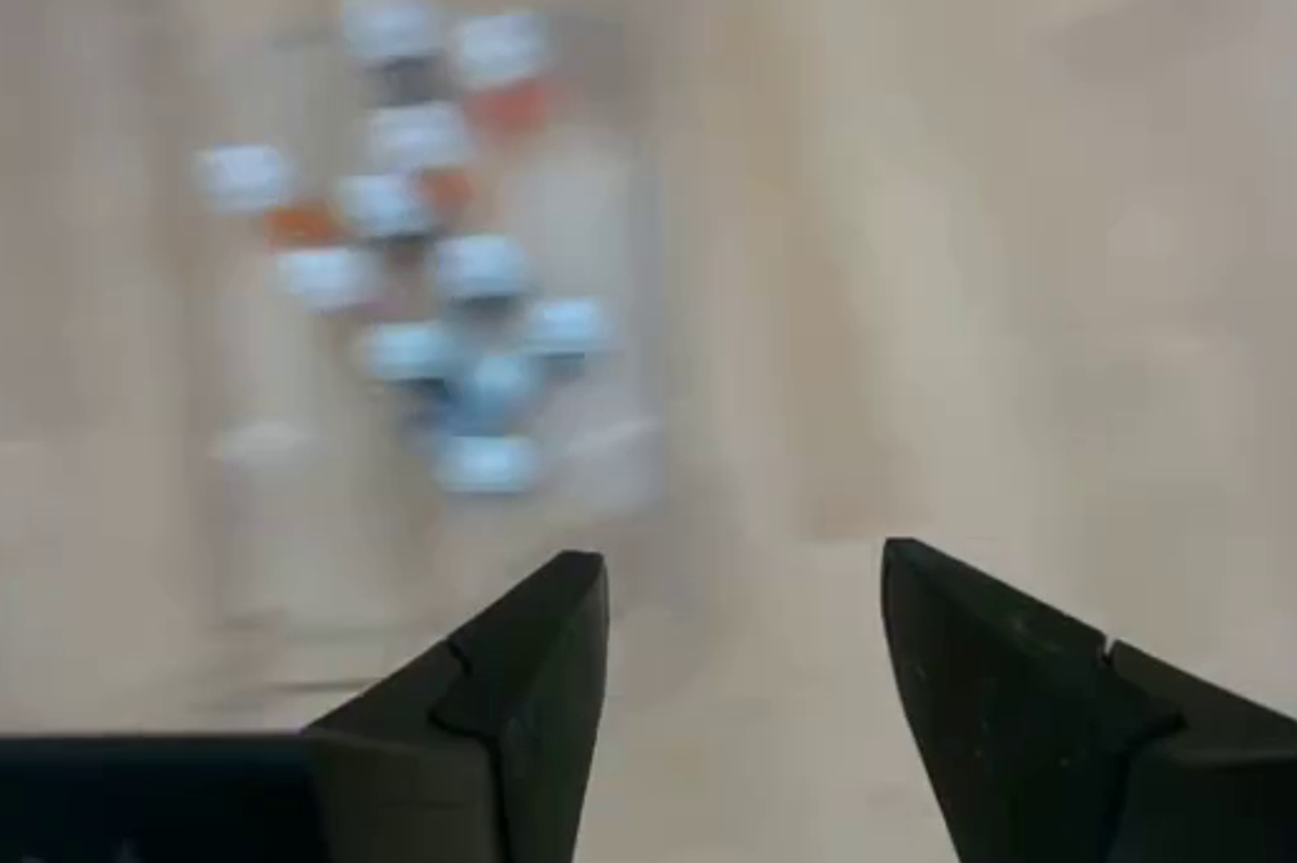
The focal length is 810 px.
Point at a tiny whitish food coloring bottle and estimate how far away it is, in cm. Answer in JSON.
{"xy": [395, 26], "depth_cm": 30.1}
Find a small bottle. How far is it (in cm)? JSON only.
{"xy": [500, 46], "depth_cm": 30.3}
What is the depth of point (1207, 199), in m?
0.310
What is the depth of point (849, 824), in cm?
27.1
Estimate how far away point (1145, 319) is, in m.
0.302
